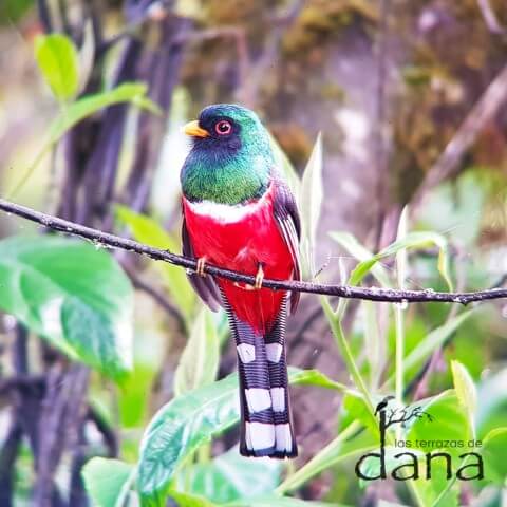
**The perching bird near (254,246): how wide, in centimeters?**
~7.6 centimeters

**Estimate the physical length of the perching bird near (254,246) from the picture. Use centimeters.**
~25.3 centimeters

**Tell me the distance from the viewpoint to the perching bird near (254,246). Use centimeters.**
~106.9 centimeters

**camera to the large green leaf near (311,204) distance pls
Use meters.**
~1.092 meters

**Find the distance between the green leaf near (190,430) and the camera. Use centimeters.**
~105.2 centimeters

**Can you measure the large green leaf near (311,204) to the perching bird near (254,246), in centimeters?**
~5.6 centimeters

